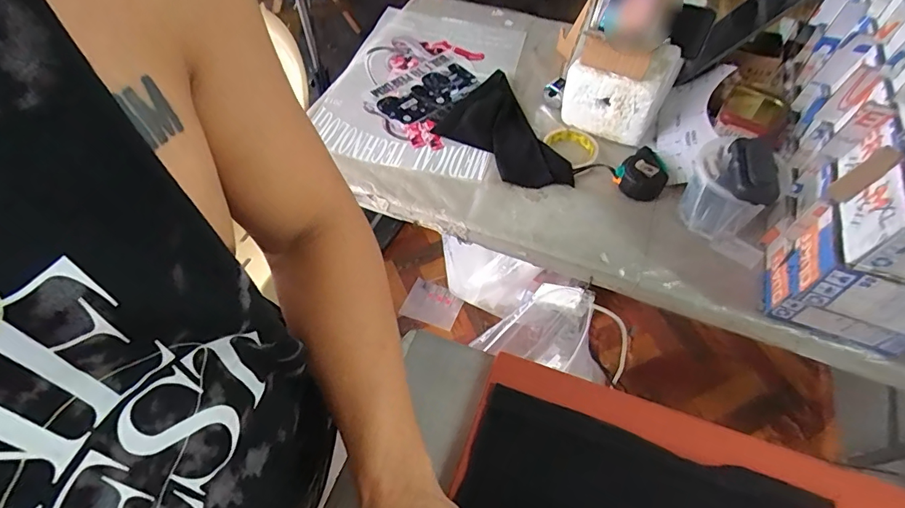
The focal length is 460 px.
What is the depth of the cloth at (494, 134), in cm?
79.0
